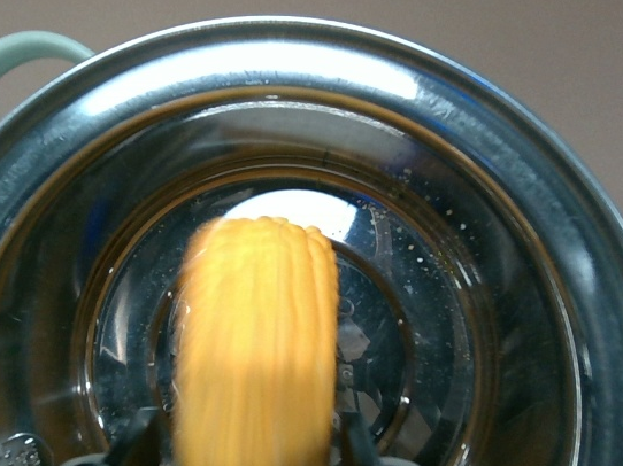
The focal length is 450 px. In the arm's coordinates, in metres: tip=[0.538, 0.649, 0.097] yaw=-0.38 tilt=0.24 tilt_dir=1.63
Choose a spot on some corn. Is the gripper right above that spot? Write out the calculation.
Corn: at (256, 372)
Where the gripper would land: (252, 432)
Gap right in the picture ~ 0.004 m
Gap up in the picture ~ 0.024 m
Picture right, in the arm's axes = (cos(yaw), sin(yaw)) = (cos(-0.38), sin(-0.38)) = (0.929, -0.371)
Picture up, in the arm's axes = (-sin(yaw), cos(yaw)) = (0.371, 0.929)
Move = gap right * picture right + gap up * picture up = 0.004 * (0.929, -0.371) + 0.024 * (0.371, 0.929) = (0.013, 0.021) m
Target = tip + move = (0.538, 0.649) + (0.013, 0.021) = (0.551, 0.670) m
Length of the move = sqrt(0.013**2 + 0.021**2) = 0.025 m
Lined up (within 0.02 m)? 0.025 >= 0.02, so no
